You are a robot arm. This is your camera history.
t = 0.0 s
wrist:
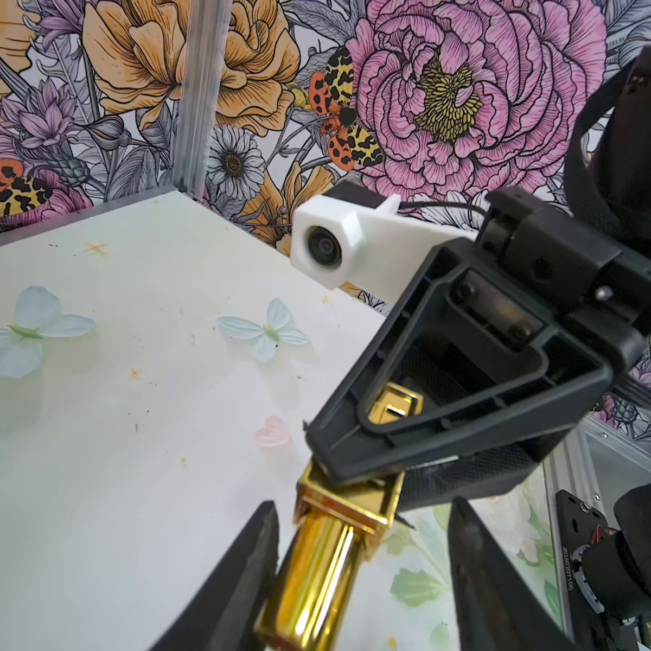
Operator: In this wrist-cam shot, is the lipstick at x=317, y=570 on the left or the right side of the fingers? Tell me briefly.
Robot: left
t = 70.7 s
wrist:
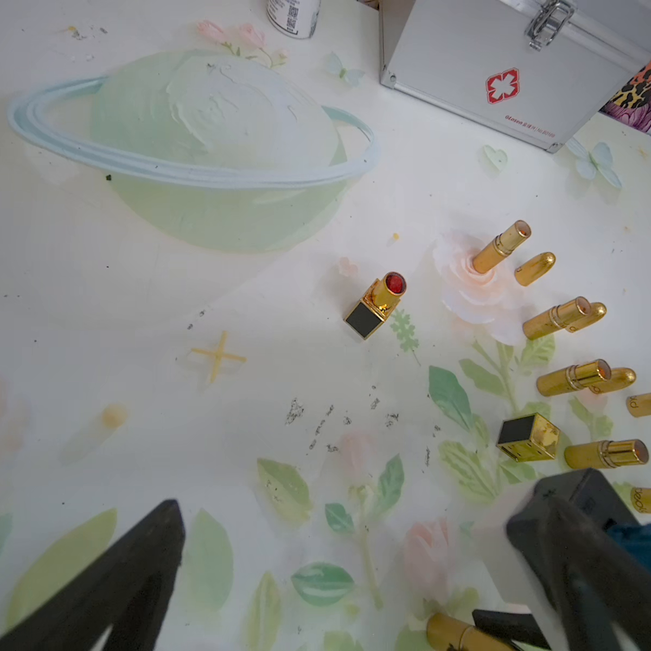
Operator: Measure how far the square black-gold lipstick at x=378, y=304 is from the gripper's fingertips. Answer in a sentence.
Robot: I'd put it at 16.6 cm.
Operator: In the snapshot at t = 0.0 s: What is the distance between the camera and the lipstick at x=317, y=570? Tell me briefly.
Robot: Depth: 7.8 cm.
